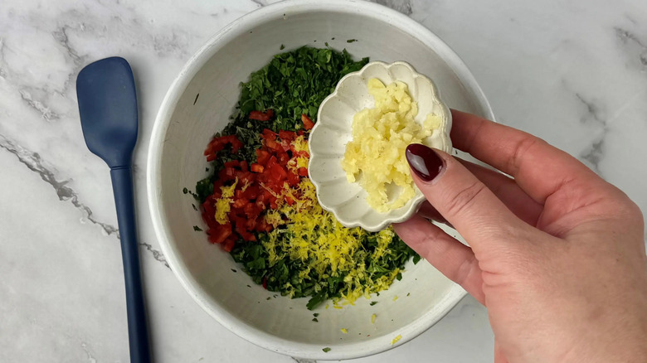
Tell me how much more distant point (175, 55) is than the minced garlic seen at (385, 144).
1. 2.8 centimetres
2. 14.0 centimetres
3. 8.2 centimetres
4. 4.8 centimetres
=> 3
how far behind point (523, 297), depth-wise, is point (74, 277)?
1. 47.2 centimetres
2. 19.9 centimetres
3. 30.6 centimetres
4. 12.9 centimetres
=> 4
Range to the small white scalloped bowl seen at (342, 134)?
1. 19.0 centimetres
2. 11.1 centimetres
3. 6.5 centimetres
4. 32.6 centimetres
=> 4
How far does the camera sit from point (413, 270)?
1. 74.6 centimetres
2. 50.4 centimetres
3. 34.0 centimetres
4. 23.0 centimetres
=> 3
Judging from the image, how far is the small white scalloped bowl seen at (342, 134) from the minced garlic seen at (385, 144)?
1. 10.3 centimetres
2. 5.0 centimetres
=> 2
